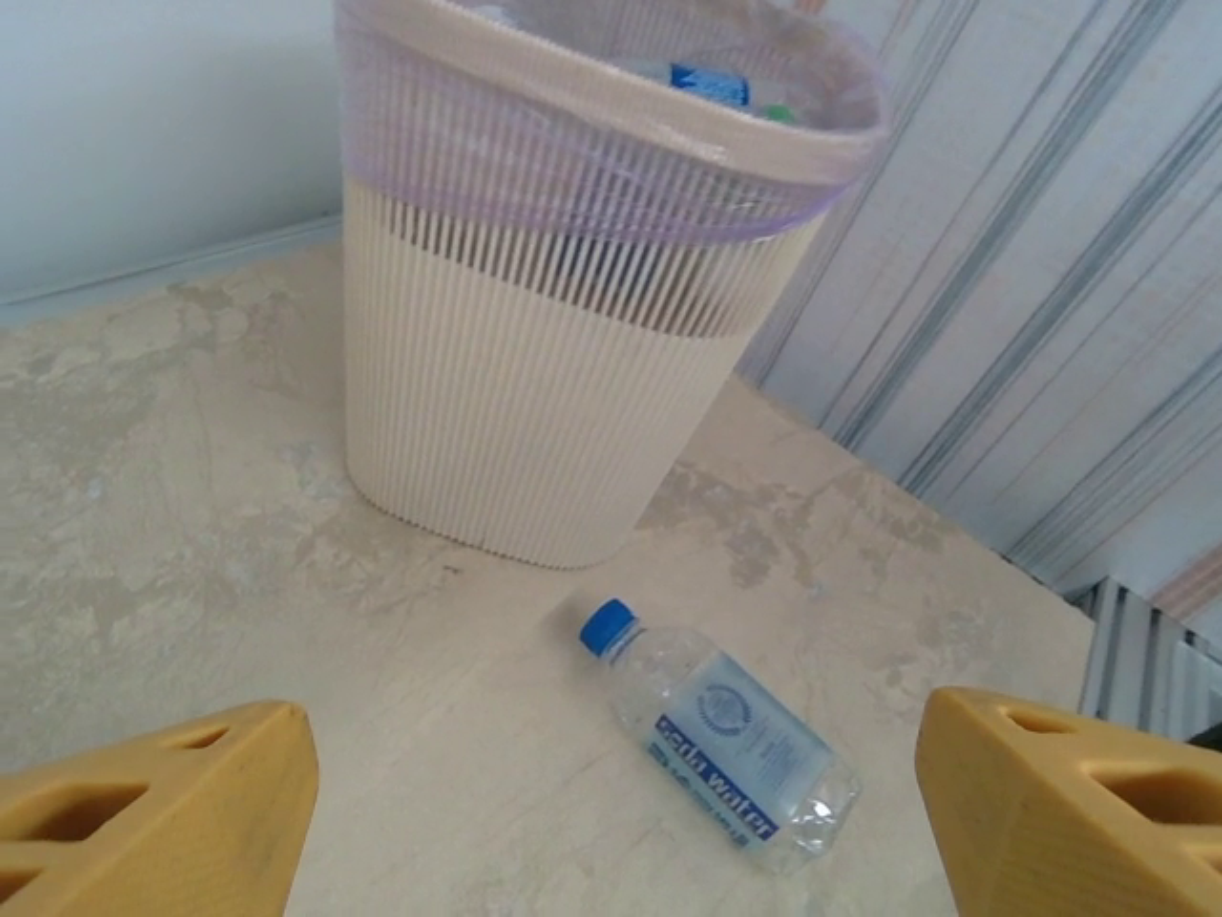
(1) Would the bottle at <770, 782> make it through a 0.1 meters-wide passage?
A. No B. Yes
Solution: B.
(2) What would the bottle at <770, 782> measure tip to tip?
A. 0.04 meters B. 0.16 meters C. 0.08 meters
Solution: B.
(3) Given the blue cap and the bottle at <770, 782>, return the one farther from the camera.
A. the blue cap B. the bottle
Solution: A.
